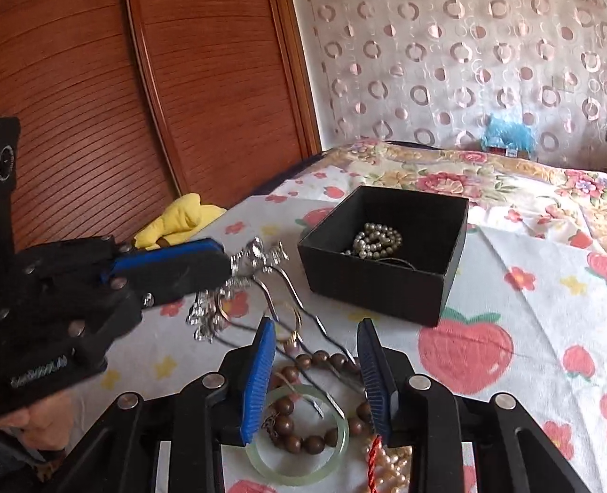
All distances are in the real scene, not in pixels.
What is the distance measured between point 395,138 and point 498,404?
88.59 inches

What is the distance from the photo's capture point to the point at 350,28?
1673mm

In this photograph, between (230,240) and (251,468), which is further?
(230,240)

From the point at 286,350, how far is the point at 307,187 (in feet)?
2.857

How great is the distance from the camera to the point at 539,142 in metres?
1.365

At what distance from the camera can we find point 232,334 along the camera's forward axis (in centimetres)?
25.7

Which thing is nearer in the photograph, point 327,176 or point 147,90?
point 147,90

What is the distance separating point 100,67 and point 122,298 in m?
0.935

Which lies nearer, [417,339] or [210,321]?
[210,321]

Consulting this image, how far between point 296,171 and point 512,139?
142.6 cm

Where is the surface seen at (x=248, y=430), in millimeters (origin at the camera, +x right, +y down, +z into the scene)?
(-15, 47, 62)

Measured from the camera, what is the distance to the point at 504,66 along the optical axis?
1.256 m

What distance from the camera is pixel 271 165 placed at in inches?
49.43

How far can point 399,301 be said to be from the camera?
0.712ft

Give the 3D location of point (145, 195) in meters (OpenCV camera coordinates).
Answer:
(-0.522, -0.171, 0.843)

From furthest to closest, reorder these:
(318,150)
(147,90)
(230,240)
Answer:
(318,150), (147,90), (230,240)

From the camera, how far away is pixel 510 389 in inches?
5.79

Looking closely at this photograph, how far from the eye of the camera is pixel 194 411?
0.198ft

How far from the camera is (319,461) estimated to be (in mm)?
147

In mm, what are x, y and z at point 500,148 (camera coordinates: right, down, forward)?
(1208, -624, 1421)

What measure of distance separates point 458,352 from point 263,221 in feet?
1.074

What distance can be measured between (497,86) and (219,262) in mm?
2103

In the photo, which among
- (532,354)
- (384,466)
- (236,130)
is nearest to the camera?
(384,466)
